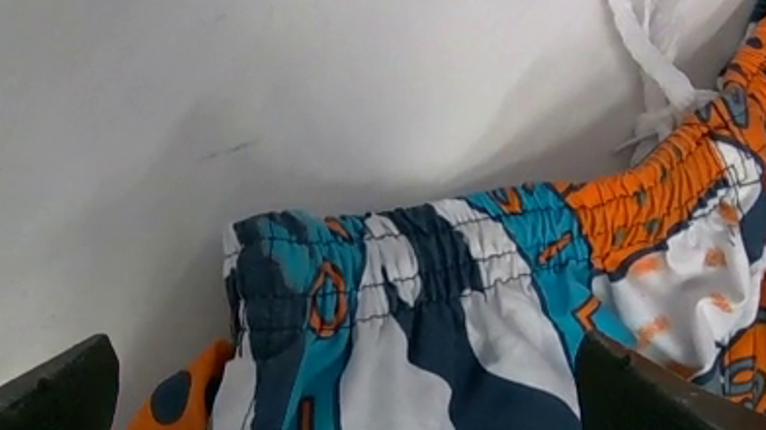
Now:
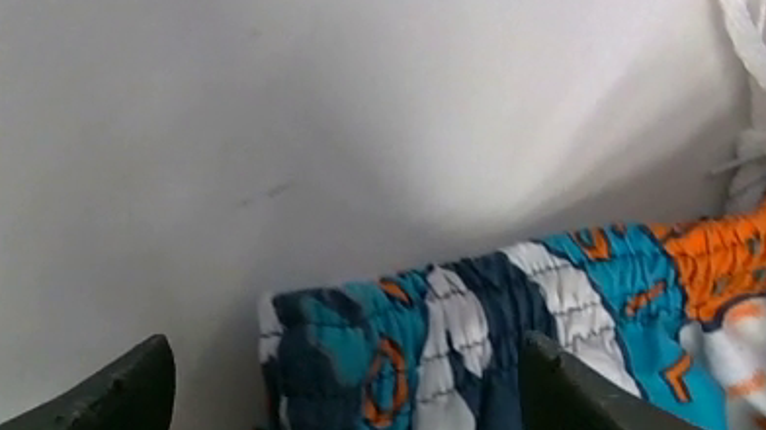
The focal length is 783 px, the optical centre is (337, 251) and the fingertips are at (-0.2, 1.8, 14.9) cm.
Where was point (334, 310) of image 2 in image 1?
[284, 227]
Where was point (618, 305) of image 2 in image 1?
[533, 254]
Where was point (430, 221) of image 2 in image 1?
[371, 180]
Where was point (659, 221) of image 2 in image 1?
[562, 179]
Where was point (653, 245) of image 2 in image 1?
[557, 199]
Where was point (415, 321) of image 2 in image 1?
[354, 254]
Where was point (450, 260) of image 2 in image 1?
[386, 209]
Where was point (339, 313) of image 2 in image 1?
[288, 230]
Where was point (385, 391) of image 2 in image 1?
[328, 306]
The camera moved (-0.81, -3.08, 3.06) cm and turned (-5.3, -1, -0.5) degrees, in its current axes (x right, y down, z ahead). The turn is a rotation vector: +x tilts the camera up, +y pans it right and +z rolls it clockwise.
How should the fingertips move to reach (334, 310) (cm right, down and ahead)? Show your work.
Match in image 1: (284, 227)
Lens distortion: small
With the camera's turn undone = (284, 227) rotated by (5.3, 1, 0.5) degrees = (298, 154)
Disparity in y = 154 − 310 = -156 px
Pixels from centre = 154 − 251 = -97 px
Depth = (focal length × move down − pixels from centre × move ahead) ÷ disparity = (783 × (-3.08) − (-97) × 3.06) ÷ (-156) = (-2411.64 − (-296.82)) ÷ (-156) = -2114.82 ÷ (-156) = 13.6 cm
Right of the camera = (x − centre x) × depth ÷ focal length = (334 − 337) × 13.6 ÷ 783 = -0.1 cm
Down from the camera = (y − centre y) × depth ÷ focal length = (310 − 251) × 13.6 ÷ 783 = 1.0 cm
Offset = (right, down, depth) − fingertips = (-0.1, 1.0, 13.6) − (-0.2, 1.8, 14.9) = (0.1, -0.8, -1.3) cm
Between the fingers? maybe
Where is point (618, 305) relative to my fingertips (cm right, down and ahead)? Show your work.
Match in image 1: (533, 254)
Lens distortion: small
With the camera's turn undone = (533, 254) rotated by (5.3, 1, 0.5) degrees = (549, 183)
Disparity in y = 183 − 305 = -122 px
Pixels from centre = 183 − 251 = -68 px
Depth = (focal length × move down − pixels from centre × move ahead) ÷ disparity = (783 × (-3.08) − (-68) × 3.06) ÷ (-122) = (-2411.64 − (-208.08)) ÷ (-122) = -2203.56 ÷ (-122) = 18.1 cm
Right of the camera = (x − centre x) × depth ÷ focal length = (618 − 337) × 18.1 ÷ 783 = 6.5 cm
Down from the camera = (y − centre y) × depth ÷ focal length = (305 − 251) × 18.1 ÷ 783 = 1.2 cm
Offset = (right, down, depth) − fingertips = (6.5, 1.2, 18.1) − (-0.2, 1.8, 14.9) = (6.7, -0.6, 3.2) cm
Between the fingers? no
